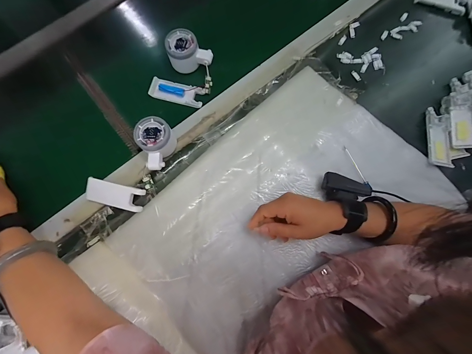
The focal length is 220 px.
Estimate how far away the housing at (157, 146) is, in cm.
38.9
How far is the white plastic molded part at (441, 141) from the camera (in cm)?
41.7
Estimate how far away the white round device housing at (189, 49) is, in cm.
43.0
